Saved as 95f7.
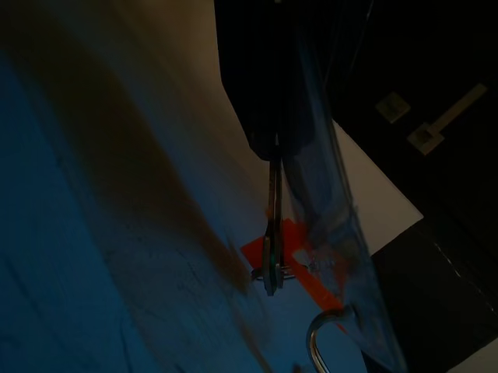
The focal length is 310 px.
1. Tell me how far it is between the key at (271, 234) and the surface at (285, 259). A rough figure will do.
10 millimeters
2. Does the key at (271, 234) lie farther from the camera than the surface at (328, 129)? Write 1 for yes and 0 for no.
1
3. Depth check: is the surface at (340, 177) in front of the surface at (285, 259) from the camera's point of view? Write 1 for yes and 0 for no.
1
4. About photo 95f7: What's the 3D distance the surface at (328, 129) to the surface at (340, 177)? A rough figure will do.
11 millimeters
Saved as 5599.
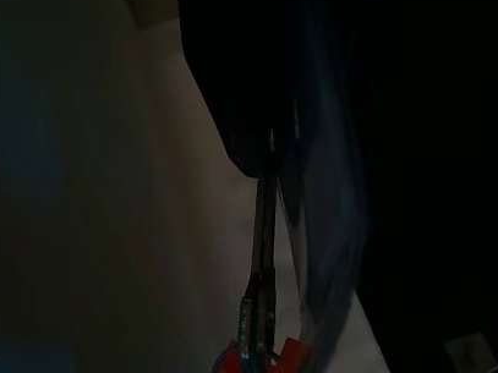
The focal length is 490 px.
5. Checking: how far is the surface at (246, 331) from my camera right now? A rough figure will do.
95 millimeters
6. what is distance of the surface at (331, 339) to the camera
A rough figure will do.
68 millimeters
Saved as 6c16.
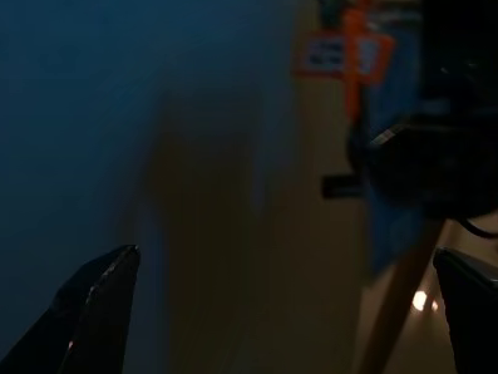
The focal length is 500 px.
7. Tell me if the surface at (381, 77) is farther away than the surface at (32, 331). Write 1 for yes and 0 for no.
1
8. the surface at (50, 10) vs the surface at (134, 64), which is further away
The surface at (134, 64)
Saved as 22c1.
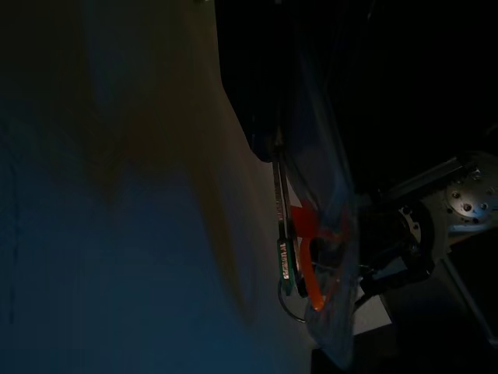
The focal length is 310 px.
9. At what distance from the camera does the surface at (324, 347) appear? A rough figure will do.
94 millimeters
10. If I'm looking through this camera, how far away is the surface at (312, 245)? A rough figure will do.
88 millimeters
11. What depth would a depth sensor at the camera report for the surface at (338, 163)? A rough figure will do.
62 millimeters
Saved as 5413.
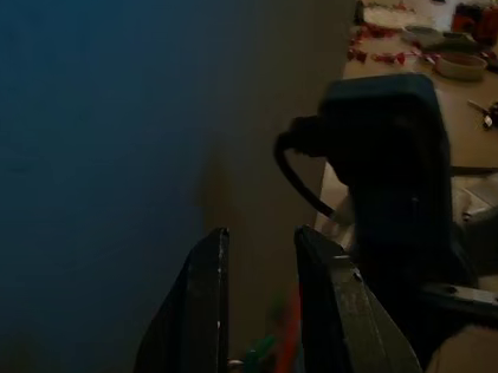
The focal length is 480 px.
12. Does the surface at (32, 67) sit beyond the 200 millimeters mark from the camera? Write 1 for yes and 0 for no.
0
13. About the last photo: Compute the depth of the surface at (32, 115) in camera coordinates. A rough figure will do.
143 millimeters
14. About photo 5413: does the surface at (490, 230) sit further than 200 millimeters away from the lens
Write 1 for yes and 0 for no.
1
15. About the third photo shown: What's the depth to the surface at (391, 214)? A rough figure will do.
170 millimeters
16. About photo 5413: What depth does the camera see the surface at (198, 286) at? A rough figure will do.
85 millimeters
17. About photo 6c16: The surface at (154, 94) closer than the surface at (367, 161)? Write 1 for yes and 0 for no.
0
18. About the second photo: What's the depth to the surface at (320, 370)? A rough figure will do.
70 millimeters
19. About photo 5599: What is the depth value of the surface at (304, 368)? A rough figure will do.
70 millimeters
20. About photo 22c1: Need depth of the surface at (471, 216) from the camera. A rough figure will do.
212 millimeters
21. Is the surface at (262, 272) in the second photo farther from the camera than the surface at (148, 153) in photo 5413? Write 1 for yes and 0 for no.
0
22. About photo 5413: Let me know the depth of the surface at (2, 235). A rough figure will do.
143 millimeters
